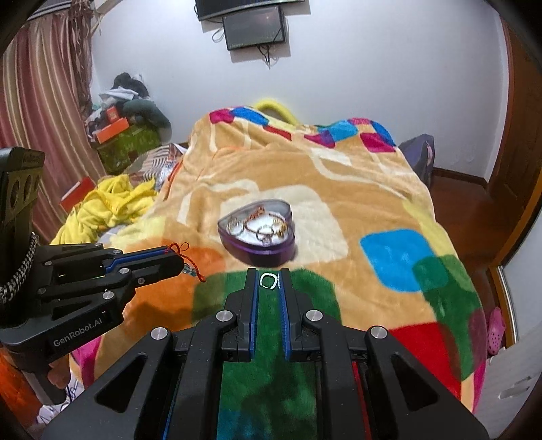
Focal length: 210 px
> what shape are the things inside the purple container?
They are roundish.
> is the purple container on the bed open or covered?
open, with things inside
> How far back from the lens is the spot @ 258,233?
9.8 in
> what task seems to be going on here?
filming or photographing the bed area
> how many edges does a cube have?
12 edges
